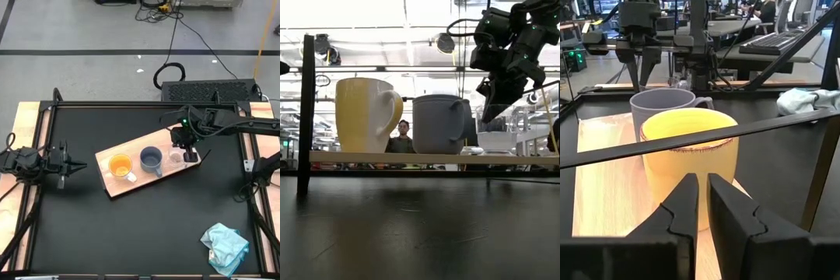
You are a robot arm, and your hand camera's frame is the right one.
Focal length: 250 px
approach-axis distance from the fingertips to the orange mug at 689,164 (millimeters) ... 82
